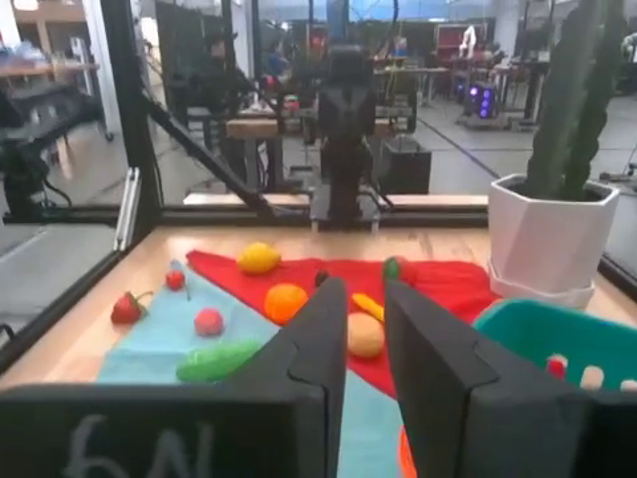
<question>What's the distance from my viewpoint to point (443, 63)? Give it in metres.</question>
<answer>About 4.39 metres.</answer>
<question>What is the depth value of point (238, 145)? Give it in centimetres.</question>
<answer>About 210 centimetres.</answer>
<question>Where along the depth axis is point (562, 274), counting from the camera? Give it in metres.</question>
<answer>About 0.50 metres.</answer>
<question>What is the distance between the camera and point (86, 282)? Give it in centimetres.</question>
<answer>About 59 centimetres.</answer>
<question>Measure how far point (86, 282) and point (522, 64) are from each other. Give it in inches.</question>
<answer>About 200 inches.</answer>
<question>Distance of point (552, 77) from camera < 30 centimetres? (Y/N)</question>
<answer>N.</answer>
